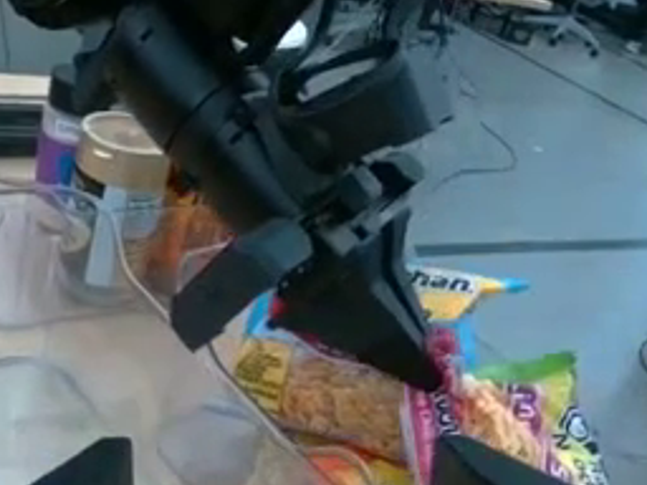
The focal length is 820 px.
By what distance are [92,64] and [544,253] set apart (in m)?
2.869

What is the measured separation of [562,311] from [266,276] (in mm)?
2574

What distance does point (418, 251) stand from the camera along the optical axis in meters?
2.781

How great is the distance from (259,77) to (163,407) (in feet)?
0.677

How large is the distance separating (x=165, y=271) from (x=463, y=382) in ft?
0.797

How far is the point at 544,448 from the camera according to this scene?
0.367 metres

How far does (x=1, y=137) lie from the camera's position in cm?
63.8

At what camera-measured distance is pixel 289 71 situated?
34.3 cm

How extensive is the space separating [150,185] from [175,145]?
15.8 centimetres

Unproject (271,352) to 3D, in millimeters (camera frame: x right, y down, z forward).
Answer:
(-26, 53, 388)

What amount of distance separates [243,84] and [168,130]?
3.7 cm

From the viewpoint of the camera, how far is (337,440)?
1.262 feet

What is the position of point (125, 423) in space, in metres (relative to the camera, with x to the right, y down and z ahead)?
(-0.111, 0.101, 0.437)

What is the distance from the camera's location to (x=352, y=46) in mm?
336

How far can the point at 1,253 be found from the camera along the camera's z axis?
0.532 metres

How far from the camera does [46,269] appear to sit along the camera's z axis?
521mm

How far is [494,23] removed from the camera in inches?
235.15

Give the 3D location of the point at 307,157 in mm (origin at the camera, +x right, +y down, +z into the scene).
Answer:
(-8, -34, 339)
